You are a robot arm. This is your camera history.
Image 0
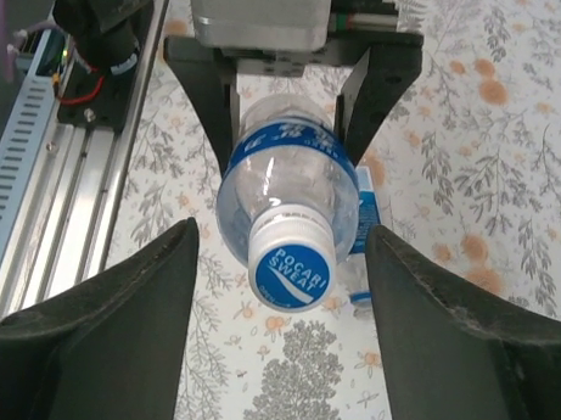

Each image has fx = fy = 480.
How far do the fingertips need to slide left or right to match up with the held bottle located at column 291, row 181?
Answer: Right by 0.3 cm
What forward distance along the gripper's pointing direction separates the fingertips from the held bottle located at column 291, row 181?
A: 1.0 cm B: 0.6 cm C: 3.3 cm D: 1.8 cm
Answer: C
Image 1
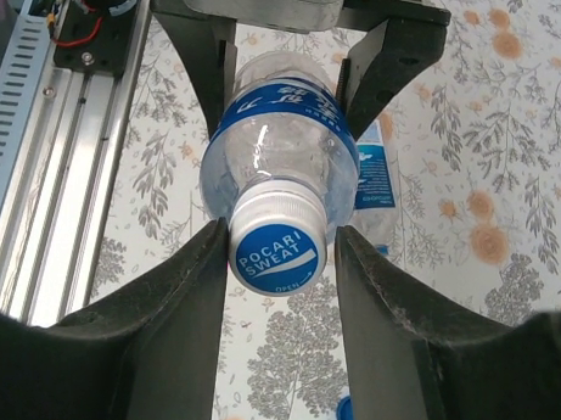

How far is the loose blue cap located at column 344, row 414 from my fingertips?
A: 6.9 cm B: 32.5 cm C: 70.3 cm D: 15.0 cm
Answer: B
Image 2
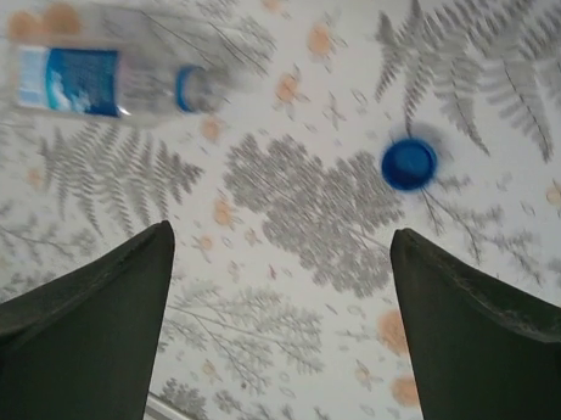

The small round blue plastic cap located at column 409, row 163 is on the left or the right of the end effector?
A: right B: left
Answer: A
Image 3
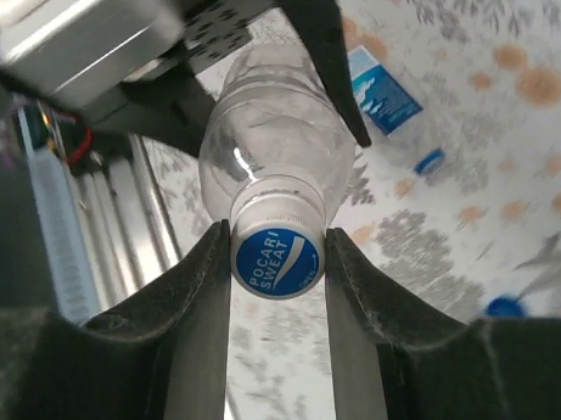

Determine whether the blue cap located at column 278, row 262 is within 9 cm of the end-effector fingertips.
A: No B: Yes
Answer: B
